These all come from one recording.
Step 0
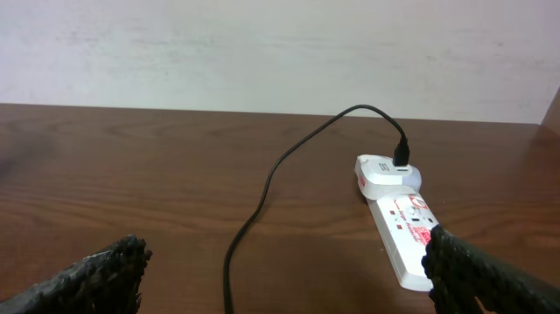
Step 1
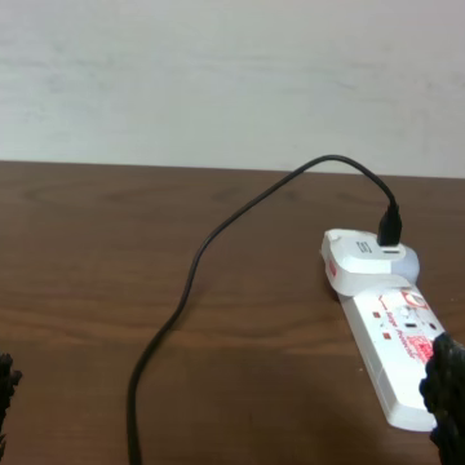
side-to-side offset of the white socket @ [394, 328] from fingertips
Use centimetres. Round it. 14 cm to the right
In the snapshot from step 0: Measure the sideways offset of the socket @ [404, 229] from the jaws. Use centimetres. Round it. 13 cm to the right
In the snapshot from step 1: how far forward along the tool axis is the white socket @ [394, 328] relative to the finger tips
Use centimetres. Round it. Around 18 cm
